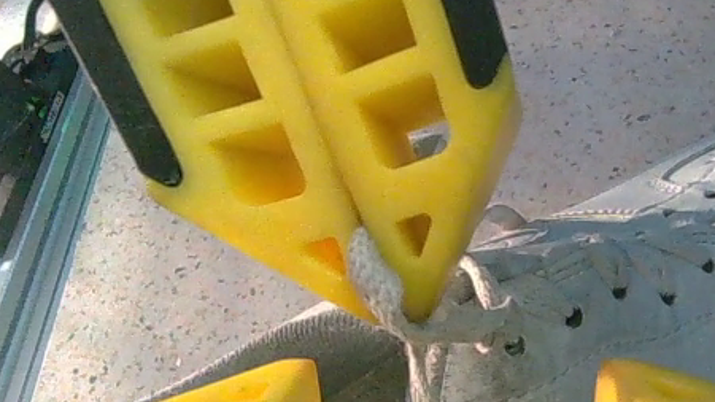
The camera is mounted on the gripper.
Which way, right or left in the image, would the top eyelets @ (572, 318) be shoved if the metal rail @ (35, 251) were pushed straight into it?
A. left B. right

B. right

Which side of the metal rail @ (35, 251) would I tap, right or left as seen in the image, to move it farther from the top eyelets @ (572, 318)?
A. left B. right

B. right

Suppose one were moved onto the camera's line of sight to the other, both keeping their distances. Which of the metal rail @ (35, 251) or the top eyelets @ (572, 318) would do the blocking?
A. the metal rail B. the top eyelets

B. the top eyelets

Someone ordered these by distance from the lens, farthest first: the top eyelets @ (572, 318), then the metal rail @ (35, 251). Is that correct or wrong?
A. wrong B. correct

A. wrong

